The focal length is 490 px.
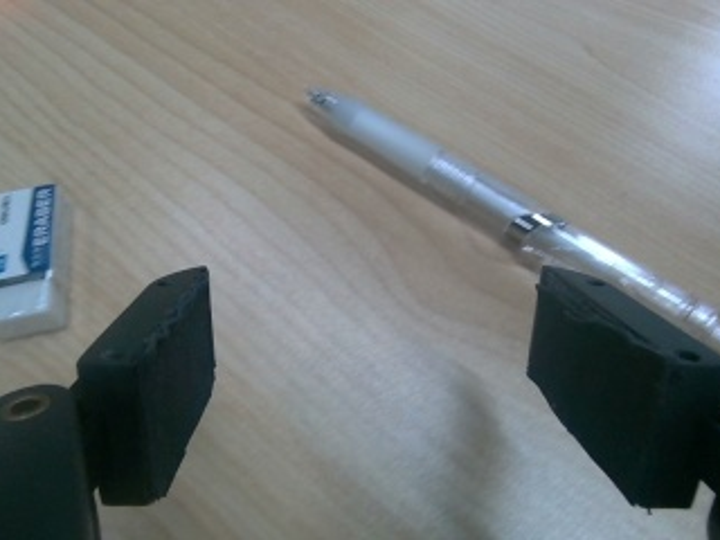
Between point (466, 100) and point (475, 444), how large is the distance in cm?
12.0

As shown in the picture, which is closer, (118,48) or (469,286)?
(469,286)

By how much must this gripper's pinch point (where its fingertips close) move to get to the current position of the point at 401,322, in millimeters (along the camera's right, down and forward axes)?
(9, 8, 22)

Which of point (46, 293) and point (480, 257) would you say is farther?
point (480, 257)

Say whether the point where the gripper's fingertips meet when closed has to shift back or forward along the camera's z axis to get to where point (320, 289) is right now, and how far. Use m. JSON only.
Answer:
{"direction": "forward", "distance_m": 0.026}

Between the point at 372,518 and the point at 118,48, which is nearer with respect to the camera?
the point at 372,518

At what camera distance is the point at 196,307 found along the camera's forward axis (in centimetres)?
8.2

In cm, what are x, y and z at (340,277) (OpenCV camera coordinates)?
(-0.6, 0.2, 14.1)

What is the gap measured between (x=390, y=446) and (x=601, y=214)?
9.8 centimetres

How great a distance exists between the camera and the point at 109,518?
9.6 cm

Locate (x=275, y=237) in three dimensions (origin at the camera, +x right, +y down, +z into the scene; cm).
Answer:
(-2.6, -1.0, 14.7)

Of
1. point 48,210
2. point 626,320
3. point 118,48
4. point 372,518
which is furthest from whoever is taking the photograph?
point 118,48

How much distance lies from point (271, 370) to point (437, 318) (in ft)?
0.15

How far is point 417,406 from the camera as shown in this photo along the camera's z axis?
124 millimetres

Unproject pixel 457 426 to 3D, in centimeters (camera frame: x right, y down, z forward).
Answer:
(2.4, 3.9, 12.2)

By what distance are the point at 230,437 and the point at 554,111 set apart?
0.15 m

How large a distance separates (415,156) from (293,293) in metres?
0.06

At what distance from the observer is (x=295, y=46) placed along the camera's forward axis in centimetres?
19.1

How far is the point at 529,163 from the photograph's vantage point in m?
0.17

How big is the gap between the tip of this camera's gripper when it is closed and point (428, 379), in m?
0.03

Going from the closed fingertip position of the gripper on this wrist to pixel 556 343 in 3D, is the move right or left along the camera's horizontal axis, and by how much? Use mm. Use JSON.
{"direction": "right", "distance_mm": 32}

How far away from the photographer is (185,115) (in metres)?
0.17

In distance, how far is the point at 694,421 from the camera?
0.07m

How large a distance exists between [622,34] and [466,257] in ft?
0.43

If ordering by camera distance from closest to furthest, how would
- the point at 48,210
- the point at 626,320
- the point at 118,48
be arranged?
the point at 626,320 < the point at 48,210 < the point at 118,48

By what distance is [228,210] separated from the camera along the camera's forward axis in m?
0.15

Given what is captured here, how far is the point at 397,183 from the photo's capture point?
0.522 feet
